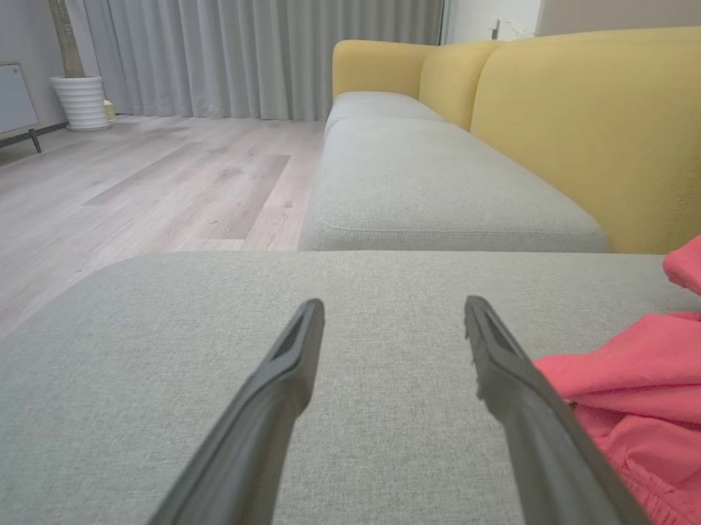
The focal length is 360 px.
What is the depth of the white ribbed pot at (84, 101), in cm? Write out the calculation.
True size ≈ 27.9 cm
Edges: (63, 106), (103, 98)
Apparent size = √((103 − 63)² + (106 − 98)²) = 41 px
Depth = focal length × true size ÷ apparent size = 360 × 27.9 ÷ 41 = 245.0 cm
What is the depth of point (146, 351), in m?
0.268
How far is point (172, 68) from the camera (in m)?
3.114
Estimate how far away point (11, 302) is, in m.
0.880
